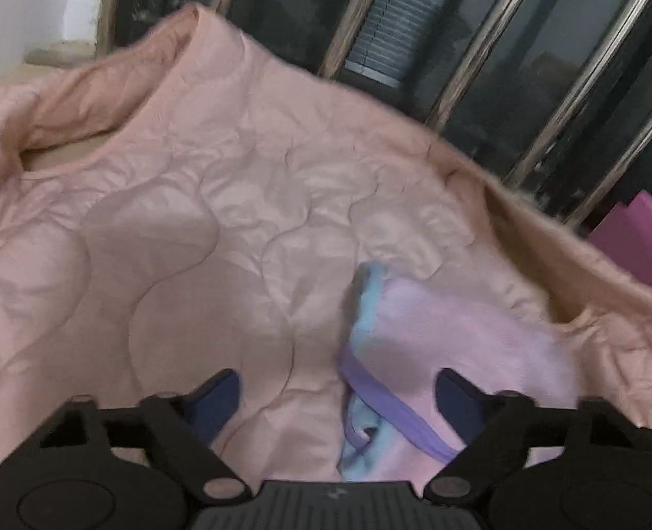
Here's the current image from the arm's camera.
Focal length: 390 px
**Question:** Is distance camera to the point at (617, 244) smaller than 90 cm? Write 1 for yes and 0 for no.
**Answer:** 1

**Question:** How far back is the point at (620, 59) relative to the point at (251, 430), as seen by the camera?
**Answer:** 22.1 cm

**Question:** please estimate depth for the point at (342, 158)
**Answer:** 34.2 cm

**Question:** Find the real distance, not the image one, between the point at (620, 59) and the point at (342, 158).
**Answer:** 45.2 cm

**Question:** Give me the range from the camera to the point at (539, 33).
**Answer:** 32.9 cm

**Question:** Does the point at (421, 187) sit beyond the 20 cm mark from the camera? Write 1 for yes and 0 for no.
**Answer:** 1

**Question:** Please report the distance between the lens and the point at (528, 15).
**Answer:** 31.8 cm

